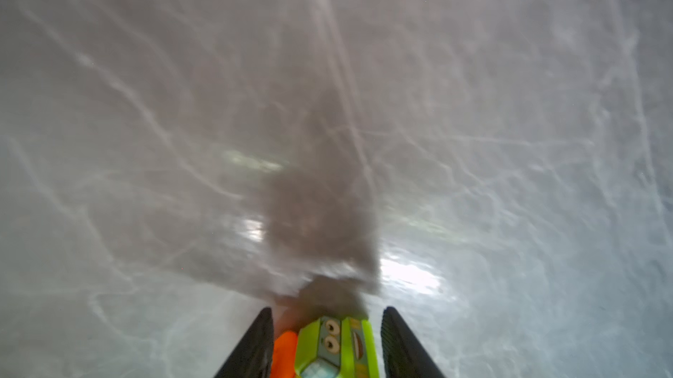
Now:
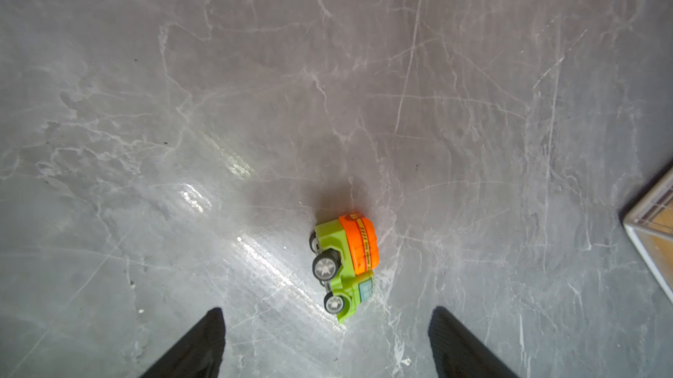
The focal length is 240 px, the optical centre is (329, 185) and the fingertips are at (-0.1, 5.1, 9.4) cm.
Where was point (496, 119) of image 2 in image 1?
[539, 183]
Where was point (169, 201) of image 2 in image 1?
out of view
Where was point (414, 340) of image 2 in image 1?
out of view
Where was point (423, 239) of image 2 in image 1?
[483, 350]
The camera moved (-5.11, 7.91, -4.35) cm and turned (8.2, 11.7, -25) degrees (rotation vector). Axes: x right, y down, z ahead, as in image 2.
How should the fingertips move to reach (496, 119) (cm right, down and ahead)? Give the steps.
Match in image 1: (539, 183)
Lens distortion: small
With the camera's turn undone = (539, 183) rotated by (-8.2, -11.7, 25) degrees = (448, 285)
Disparity in y = 285 - 119 = 166 px
Pixels from centre = 285 - 185 = 100 px
Depth = (focal length * move down - pixels from centre * move ahead) / disparity = (240 * 7.91 - 100 * (-4.35)) / 166 = (1898.4 - (-435)) / 166 = 2333.4 / 166 = 14.1 cm
Right of the camera: about 9.9 cm
Down from the camera: about -3.6 cm
Offset = (right, down, depth) - fingertips = (9.9, -3.6, 14.1) - (-0.1, 5.1, 9.4) = (10.0, -8.7, 4.7) cm
If I closed now, would that point be between the fingertips? no
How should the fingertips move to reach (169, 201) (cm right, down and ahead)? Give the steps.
Match in image 1: out of view, so can't triangulate
Estimated depth: about 13.4 cm
Right of the camera = (x - centre x) * depth / focal length = (169 - 329) * 13.4 / 240 = -8.9 cm
Down from the camera = (y - centre y) * depth / focal length = (201 - 185) * 13.4 / 240 = 0.9 cm
Offset = (right, down, depth) - fingertips = (-8.9, 0.9, 13.4) - (-0.1, 5.1, 9.4) = (-8.8, -4.2, 4.0) cm
If I closed now, would that point be between the fingertips? no
